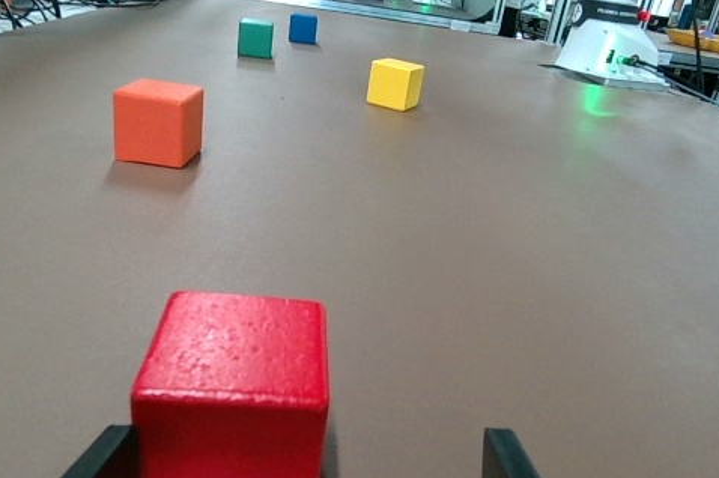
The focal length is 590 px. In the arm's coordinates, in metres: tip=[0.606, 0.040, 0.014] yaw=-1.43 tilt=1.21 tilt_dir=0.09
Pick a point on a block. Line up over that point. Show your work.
Block: pixel (229, 396)
Spot straight below the gripper: (312, 441)
Gap right in the picture ≈ -0.022 m
Gap up in the picture ≈ -0.010 m (as if seen from straight overhead; perspective puts the point's pixel above the landing spot)
Picture right, in the arm's axes = (cos(yaw), sin(yaw)) = (cos(-1.43), sin(-1.43)) = (0.140, -0.990)
Picture up, in the arm's axes = (-sin(yaw), cos(yaw)) = (0.990, 0.140)
Move = gap right × picture right + gap up × picture up = -0.022 × (0.140, -0.990) + (-0.010) × (0.990, 0.140) = (-0.013, 0.020) m
Target = tip + move = (0.606, 0.040) + (-0.013, 0.020) = (0.593, 0.060) m
Distance to move = √((-0.013)² + 0.020²) = 0.024 m
Lined up before moving (within 0.02 m)? 0.024 ≥ 0.02, so no
